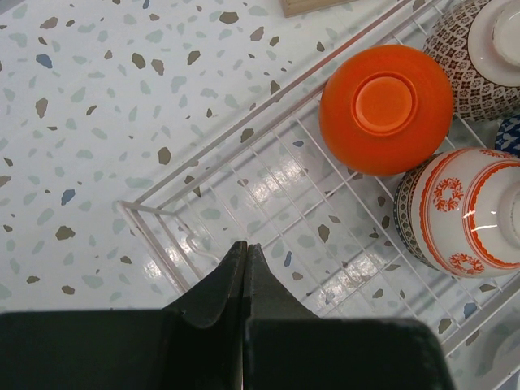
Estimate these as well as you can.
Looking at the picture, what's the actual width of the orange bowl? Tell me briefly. That'd be about 106 mm.
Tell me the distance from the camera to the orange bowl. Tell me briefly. Approximately 234 mm.
